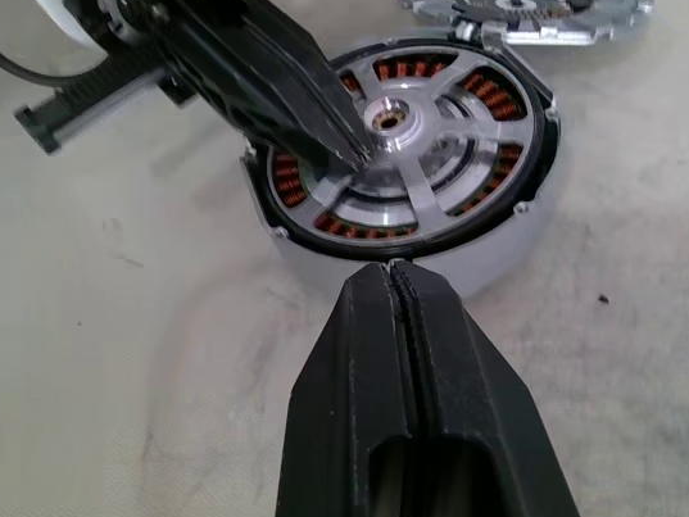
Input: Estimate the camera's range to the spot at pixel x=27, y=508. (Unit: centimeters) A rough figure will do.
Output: 15 cm
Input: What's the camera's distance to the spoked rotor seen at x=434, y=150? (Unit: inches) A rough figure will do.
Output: 6 in
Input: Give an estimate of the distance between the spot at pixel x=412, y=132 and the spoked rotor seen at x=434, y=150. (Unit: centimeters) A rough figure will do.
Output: 1 cm
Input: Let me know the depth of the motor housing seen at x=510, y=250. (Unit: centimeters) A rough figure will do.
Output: 15 cm
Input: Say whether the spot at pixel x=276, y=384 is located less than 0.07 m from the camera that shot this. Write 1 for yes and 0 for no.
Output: 0
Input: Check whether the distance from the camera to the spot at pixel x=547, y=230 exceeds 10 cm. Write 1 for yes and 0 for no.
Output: 1
